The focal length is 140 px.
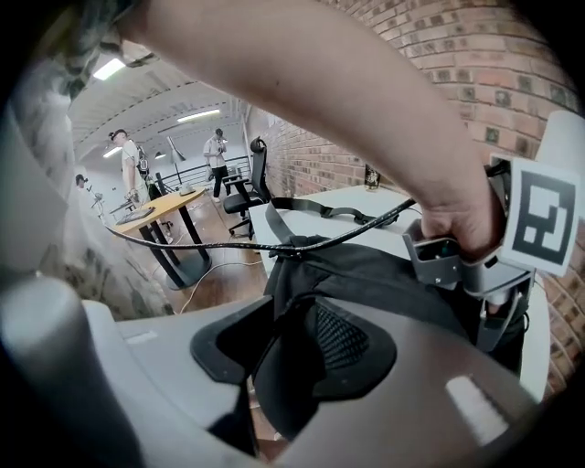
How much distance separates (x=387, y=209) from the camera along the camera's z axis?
1.239 feet

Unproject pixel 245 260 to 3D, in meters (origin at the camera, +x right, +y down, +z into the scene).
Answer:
(-0.495, 0.302, 1.346)

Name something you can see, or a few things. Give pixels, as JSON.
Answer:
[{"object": "black cable", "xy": [259, 245]}]

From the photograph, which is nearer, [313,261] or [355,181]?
[313,261]

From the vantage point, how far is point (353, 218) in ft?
1.127

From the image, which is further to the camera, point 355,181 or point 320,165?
point 320,165

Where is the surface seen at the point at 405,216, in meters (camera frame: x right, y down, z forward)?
(0.316, -0.040, 0.329)

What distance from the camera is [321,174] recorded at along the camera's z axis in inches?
42.25

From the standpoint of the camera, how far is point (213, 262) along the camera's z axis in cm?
133.5

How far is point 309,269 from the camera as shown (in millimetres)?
178

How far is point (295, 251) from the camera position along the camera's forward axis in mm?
210

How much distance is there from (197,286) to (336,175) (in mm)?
1496

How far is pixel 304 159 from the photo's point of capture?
126.2 cm

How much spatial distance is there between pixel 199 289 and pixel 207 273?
0.189 metres

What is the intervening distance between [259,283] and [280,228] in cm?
93.0

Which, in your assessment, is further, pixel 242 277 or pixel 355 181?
pixel 242 277

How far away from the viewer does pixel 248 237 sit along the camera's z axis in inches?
66.69

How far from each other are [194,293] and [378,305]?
4.627ft
